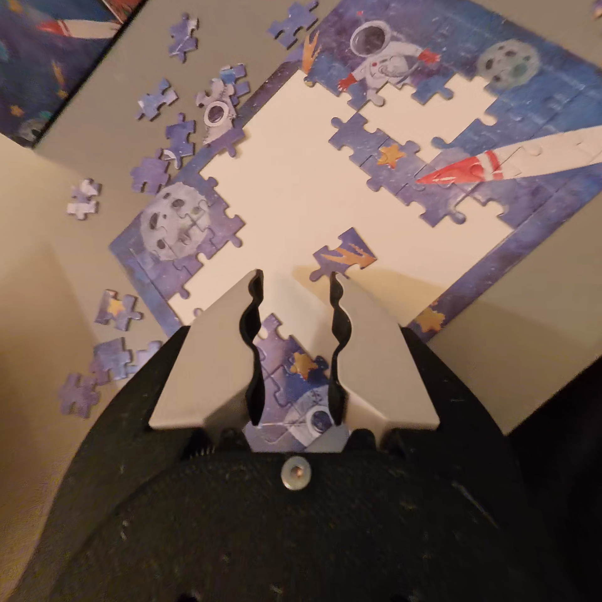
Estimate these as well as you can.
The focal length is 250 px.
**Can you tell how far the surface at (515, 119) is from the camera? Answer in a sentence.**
By my estimate, the surface at (515, 119) is 15.0 centimetres from the camera.

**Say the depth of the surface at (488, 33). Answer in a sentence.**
The camera depth at the surface at (488, 33) is 16.1 centimetres.

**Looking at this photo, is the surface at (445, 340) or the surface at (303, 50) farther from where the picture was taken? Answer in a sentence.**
Out of the surface at (445, 340) and the surface at (303, 50), the one further from the camera is the surface at (303, 50).

